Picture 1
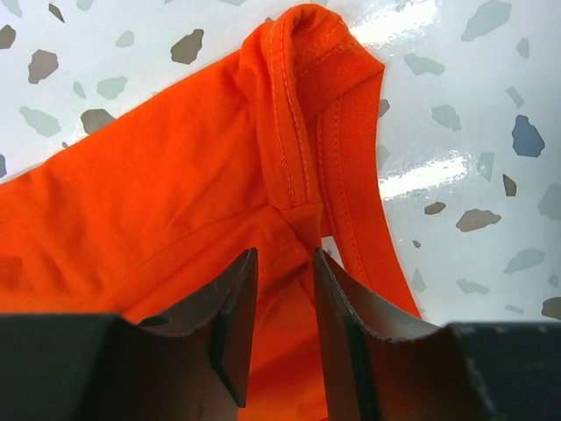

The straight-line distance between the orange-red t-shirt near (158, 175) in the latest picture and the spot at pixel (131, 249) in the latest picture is 47 millimetres.
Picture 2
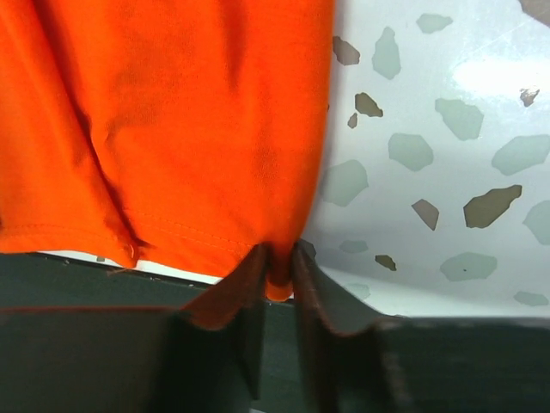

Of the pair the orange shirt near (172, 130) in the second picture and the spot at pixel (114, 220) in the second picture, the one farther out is the spot at pixel (114, 220) in the second picture.
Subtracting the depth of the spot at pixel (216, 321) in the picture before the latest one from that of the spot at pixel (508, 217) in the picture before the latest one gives 98 millimetres.
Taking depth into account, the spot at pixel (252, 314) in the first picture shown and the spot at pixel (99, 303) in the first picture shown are 124 millimetres apart.
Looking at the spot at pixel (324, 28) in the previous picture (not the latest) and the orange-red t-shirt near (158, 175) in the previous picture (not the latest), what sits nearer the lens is the spot at pixel (324, 28) in the previous picture (not the latest).
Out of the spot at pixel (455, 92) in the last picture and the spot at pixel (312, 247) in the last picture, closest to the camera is the spot at pixel (455, 92) in the last picture.
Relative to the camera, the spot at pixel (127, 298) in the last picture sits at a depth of 210 millimetres.
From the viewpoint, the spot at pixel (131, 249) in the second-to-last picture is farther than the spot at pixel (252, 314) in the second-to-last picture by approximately 62 millimetres.
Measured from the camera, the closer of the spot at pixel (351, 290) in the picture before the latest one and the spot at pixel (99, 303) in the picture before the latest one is the spot at pixel (351, 290) in the picture before the latest one.
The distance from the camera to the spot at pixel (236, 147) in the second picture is 123 millimetres.
